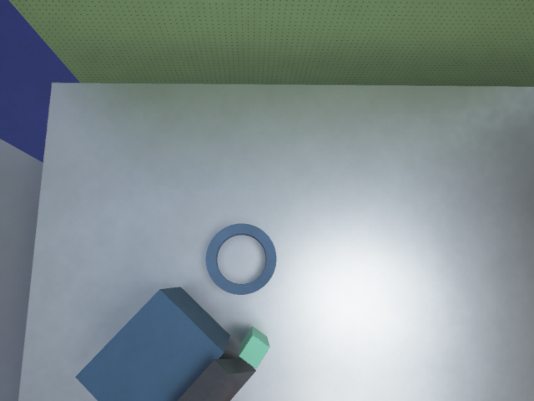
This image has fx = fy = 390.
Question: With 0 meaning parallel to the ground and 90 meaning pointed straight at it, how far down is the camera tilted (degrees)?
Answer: 78

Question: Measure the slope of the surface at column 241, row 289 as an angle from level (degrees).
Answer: 0

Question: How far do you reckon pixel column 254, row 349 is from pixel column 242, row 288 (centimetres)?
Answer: 10.4

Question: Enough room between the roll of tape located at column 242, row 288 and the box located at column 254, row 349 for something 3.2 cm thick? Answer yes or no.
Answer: Yes

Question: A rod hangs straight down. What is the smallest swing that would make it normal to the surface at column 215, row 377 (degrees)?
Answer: 16

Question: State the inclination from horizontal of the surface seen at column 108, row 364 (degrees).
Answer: 0

